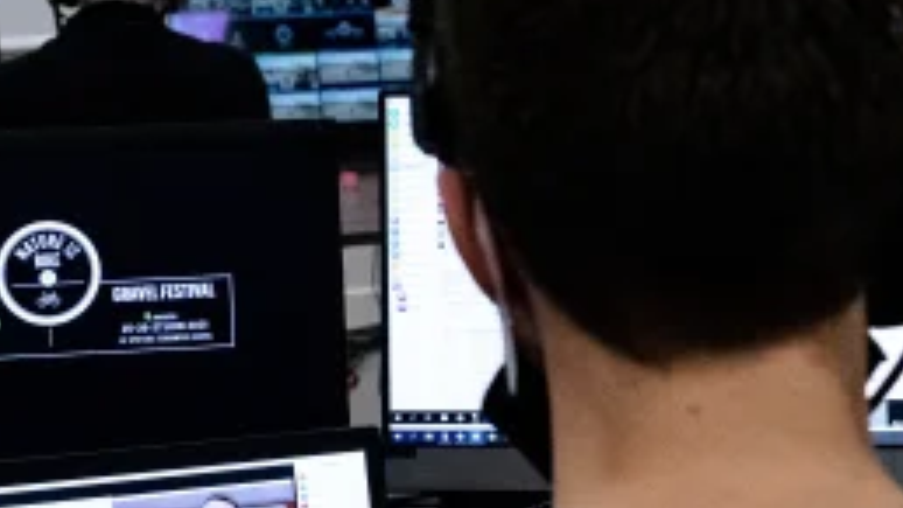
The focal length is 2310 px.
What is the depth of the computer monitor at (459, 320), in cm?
211.9
